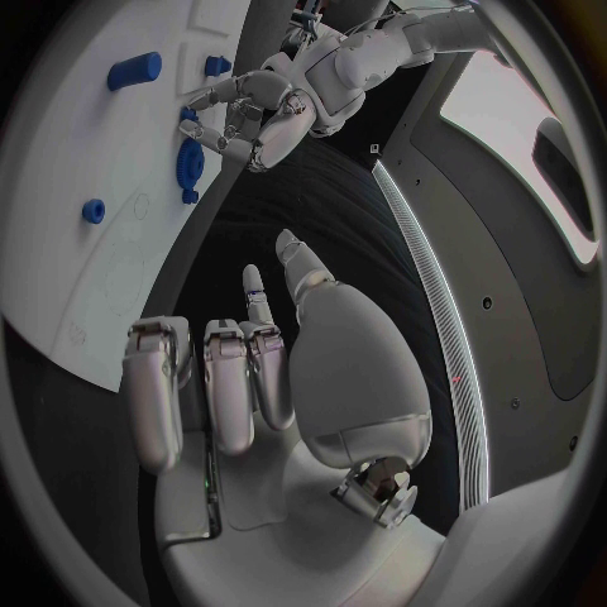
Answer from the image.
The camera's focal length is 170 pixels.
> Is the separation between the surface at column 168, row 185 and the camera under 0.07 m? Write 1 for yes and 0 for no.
0
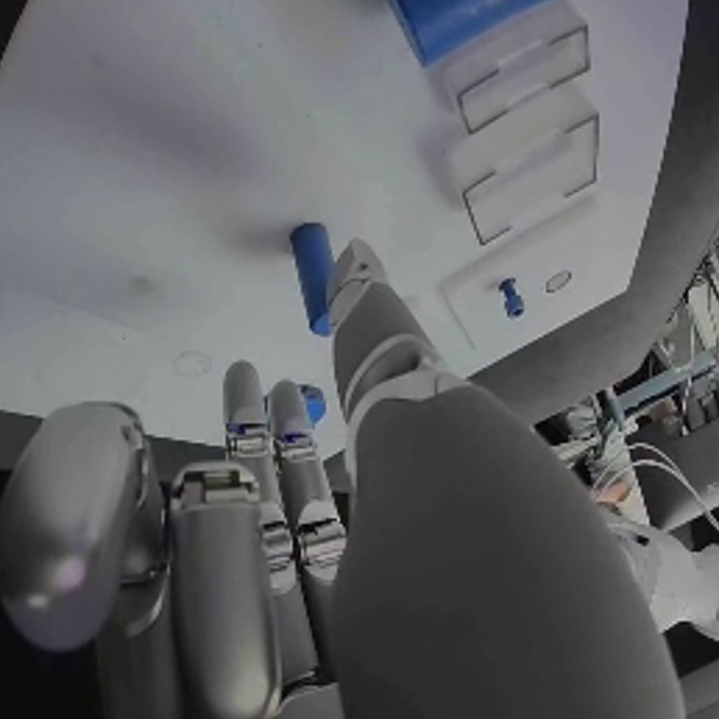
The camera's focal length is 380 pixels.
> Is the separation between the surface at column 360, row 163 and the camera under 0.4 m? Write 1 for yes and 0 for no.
1
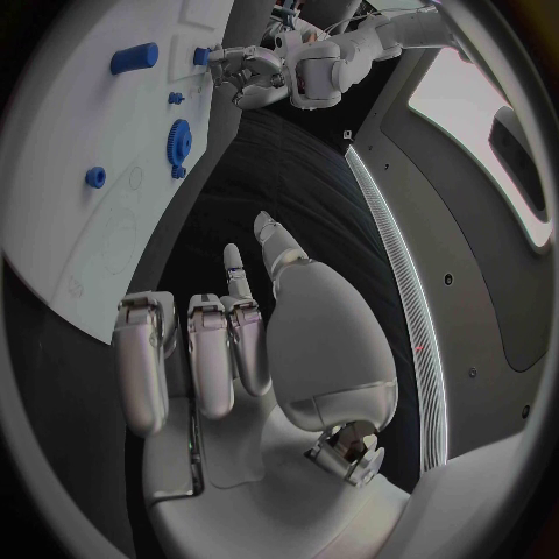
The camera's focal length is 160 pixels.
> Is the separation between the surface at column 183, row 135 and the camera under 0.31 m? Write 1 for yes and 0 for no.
1
